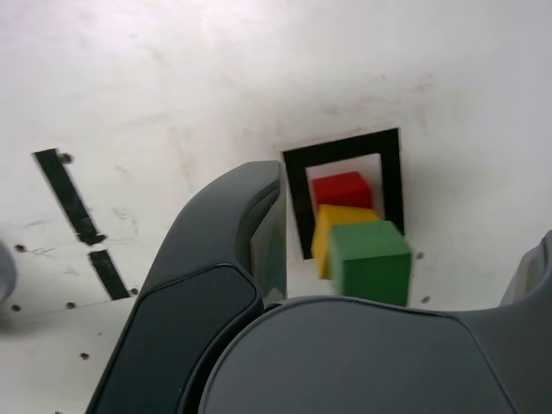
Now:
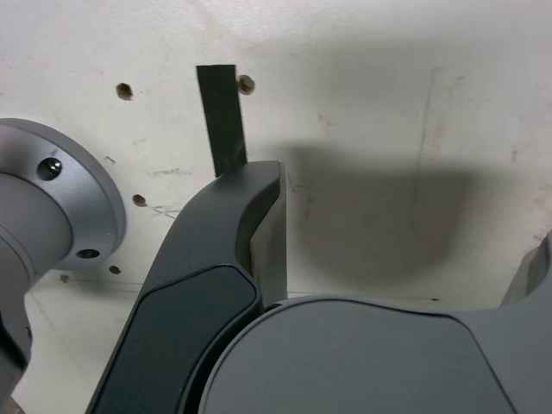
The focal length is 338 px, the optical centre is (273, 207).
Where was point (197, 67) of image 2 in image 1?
[34, 154]
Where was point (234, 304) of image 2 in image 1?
on the gripper
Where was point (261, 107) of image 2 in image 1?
[81, 169]
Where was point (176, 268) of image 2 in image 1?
on the gripper
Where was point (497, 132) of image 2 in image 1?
[224, 156]
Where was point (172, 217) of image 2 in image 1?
[48, 256]
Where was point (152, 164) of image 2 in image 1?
[22, 220]
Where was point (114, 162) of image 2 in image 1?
out of view
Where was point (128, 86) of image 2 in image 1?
out of view
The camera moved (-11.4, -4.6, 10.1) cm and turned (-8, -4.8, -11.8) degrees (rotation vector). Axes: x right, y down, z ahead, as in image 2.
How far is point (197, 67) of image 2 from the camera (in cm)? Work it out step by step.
In image 1: (34, 154)
Lens distortion: small
Without the rotation = (34, 154) rotated by (8, 4.8, 11.8) degrees = (85, 64)
Shift in x = 85 - 197 = -112 px
Pixels from centre = 85 - 273 = -188 px
Depth = (focal length * move right - pixels from centre * move ahead) / shift = (338 * (-11.4) - (-188) * 10.1) / (-112) = (-3853.2 - (-1898.8)) / (-112) = -1954.4 / (-112) = 17.4 cm
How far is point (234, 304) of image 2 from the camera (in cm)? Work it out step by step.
In image 1: it moves with the camera, so can't triangulate
Depth ~ 6.7 cm
